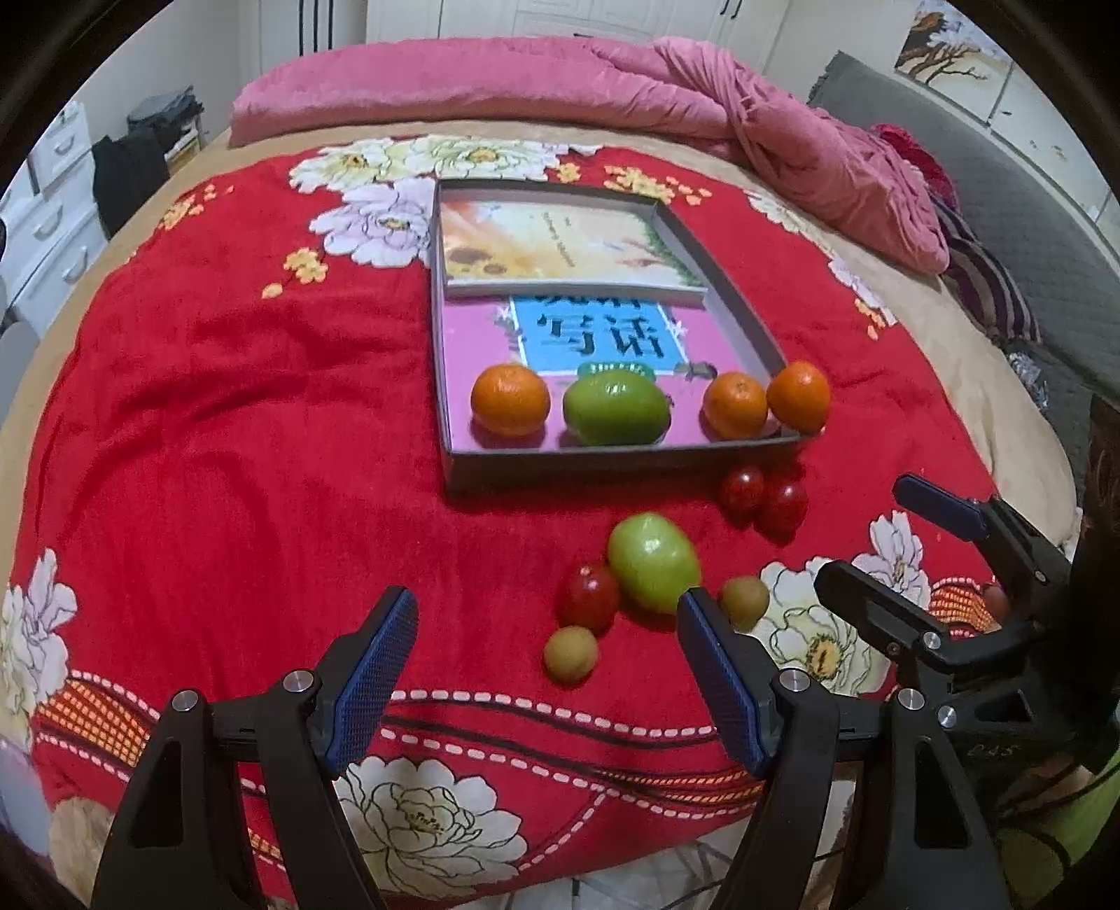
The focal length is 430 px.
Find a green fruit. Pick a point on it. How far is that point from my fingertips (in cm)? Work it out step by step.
Where the fingertips would meet: at (551, 591), depth ≈ 13.1 cm
Green fruit: at (653, 562), depth ≈ 18.4 cm
Ahead = object depth - fingertip depth = 18.4 - 13.1 = 5.3 cm
Right of the fingertips ≈ 4.5 cm
Down from the fingertips ≈ 0.2 cm
Straight-line distance = sqrt(ahead^2 + right^2 + down^2) = sqrt(5.3^2 + 4.5^2 + 0.2^2) = 7.0 cm
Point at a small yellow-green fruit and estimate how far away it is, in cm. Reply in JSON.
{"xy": [746, 603], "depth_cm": 19.3}
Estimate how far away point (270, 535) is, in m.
0.17
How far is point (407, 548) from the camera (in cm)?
18.4
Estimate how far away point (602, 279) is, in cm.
28.8
